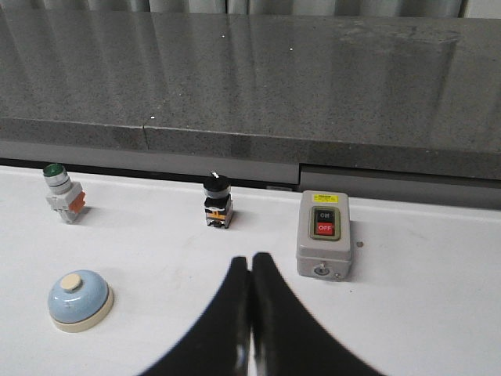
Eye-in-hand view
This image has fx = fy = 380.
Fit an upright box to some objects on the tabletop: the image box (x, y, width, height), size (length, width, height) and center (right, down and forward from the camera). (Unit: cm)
- blue round button: [48, 269, 61, 55]; [5.6, 4.1, 4.4]; [-17.5, 11.7, 40.3] cm
- gray switch box: [297, 190, 55, 90]; [9.5, 5.7, 5.3]; [8.6, 5.7, 46.4] cm

